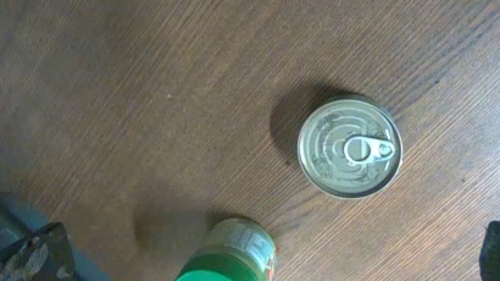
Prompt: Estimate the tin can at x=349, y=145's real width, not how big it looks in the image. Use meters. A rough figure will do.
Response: 0.08 meters

